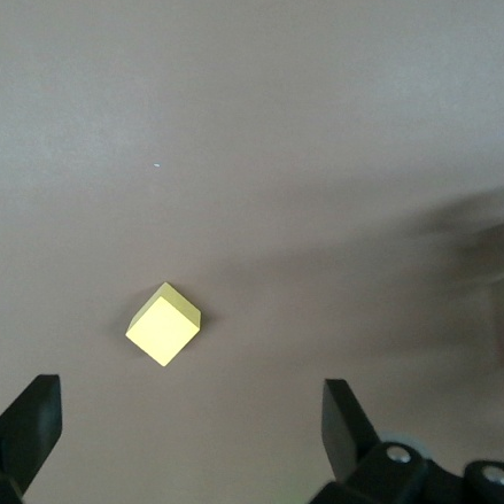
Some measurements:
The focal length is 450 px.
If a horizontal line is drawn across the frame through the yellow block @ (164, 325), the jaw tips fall below it.
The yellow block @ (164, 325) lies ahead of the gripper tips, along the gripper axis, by 13 inches.
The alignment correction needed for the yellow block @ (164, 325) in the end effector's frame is 2 inches left and 3 inches down.
